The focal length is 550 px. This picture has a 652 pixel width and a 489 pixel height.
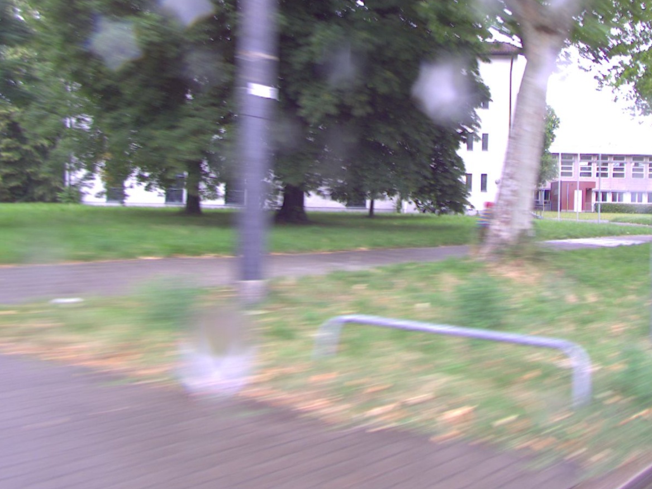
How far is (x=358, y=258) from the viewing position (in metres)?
9.91

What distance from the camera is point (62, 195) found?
127ft

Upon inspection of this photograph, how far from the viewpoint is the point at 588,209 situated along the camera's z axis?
6811 cm

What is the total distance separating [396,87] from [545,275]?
6470mm

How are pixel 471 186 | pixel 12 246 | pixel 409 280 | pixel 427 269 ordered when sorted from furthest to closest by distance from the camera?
pixel 471 186 > pixel 12 246 > pixel 427 269 > pixel 409 280

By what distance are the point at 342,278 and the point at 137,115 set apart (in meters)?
10.6

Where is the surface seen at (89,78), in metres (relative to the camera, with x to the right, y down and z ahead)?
(-6.62, -4.53, 16.18)

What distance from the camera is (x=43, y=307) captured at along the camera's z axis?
5.81 m

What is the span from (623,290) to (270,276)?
191 inches

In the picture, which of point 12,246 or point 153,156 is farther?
point 153,156

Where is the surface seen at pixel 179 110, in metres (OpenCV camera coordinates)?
(-3.86, -3.44, 15.06)

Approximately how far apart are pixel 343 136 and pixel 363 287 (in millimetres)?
8047

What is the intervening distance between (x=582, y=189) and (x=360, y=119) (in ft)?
202

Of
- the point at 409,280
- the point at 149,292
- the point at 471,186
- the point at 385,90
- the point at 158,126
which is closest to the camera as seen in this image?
the point at 149,292

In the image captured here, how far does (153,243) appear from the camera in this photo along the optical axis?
9924 mm

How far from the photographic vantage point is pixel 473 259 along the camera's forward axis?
871 cm

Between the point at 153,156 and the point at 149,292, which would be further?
the point at 153,156

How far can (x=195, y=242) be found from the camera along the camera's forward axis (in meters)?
10.1

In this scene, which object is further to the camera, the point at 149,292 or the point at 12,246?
the point at 12,246

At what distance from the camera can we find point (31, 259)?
8412 millimetres

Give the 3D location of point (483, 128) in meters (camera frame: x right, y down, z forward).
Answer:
(5.78, -4.09, 19.64)

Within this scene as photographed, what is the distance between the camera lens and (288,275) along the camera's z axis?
7453 millimetres

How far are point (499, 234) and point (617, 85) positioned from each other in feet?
54.1
